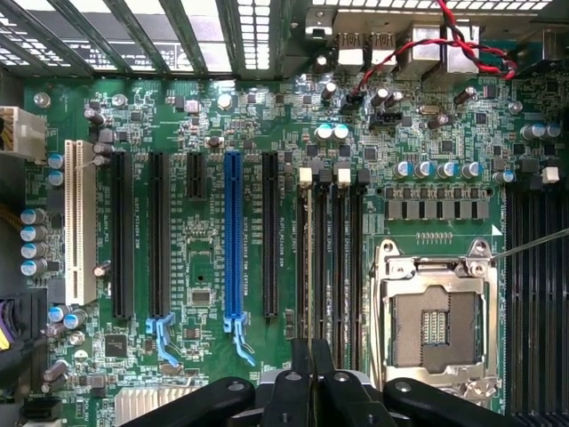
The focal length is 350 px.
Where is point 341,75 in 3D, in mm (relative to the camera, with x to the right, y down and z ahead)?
(34, -83, 203)

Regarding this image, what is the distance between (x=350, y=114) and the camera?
204 mm

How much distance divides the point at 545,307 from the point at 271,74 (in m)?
0.21

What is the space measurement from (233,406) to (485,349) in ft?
0.59

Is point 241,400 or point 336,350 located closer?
point 241,400

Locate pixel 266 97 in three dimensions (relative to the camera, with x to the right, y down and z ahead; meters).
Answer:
(-0.010, -0.069, 0.202)

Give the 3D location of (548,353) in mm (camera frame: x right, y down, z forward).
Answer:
(159, 82, 208)

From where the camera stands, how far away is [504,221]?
0.686 feet

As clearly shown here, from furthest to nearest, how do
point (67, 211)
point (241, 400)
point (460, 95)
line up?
point (460, 95)
point (67, 211)
point (241, 400)

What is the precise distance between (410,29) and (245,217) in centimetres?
13.2

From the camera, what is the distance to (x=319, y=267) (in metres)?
0.20

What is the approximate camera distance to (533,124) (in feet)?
0.66

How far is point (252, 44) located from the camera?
160 mm

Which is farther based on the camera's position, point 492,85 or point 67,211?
point 492,85

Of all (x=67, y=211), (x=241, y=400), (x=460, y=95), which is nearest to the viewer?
(x=241, y=400)

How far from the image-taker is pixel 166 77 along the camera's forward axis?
19.7cm

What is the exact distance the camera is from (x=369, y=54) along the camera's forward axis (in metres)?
0.19

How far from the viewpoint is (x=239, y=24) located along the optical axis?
0.14 metres

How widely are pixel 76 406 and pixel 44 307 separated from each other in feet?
0.20

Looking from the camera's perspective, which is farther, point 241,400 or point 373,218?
point 373,218

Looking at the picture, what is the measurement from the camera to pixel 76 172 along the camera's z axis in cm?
18.2

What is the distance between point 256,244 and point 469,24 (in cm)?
16.0

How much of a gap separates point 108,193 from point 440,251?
7.66 inches
